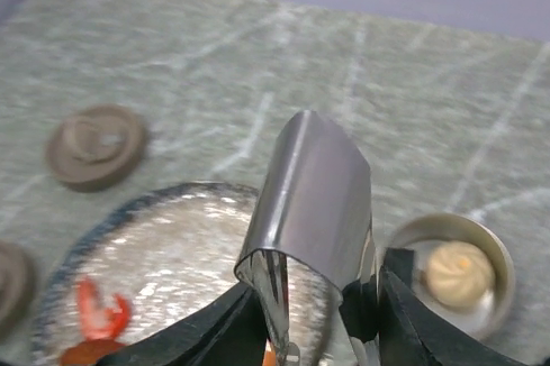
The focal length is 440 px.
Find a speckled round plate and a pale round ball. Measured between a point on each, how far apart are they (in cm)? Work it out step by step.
Speckled round plate: at (165, 250), depth ~ 44.5 cm
Pale round ball: at (460, 273), depth ~ 37.0 cm
Difference across the image ~ 27.6 cm
Depth difference = 44.5 - 37.0 = 7.5 cm
Straight-line distance = sqrt(difference across the image**2 + depth difference**2) = sqrt(27.6**2 + 7.5**2) = 28.6 cm
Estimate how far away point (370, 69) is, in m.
0.549
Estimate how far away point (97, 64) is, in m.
0.600
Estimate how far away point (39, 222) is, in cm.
48.6
